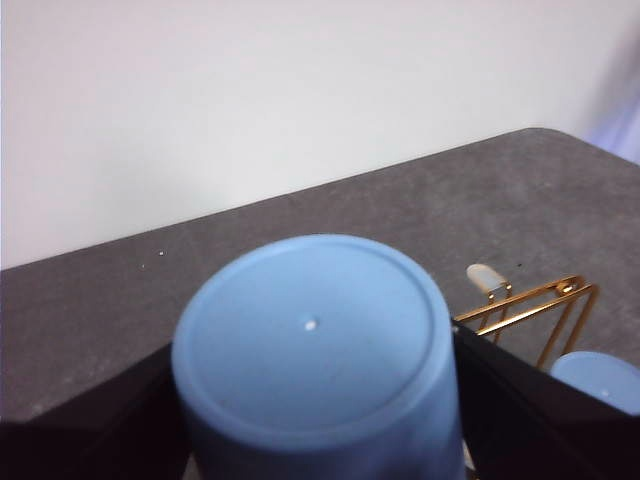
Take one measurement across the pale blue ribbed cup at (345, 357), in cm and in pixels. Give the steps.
True size ≈ 5.5 cm
Opposite edges: (172, 357), (453, 357)
Size in the image = 453 − 172 = 281 px
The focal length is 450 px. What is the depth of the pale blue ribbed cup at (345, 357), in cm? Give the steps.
Distance = focal length × true size / size in the image = 450 × 5.5 / 281 = 8.8 cm
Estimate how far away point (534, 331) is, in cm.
47.5
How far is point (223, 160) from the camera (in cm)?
61.2
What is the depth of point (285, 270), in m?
0.103
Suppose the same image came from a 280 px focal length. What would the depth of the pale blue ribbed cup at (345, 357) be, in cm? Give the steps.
Distance = focal length × true size / size in the image = 280 × 5.5 / 281 = 5.5 cm
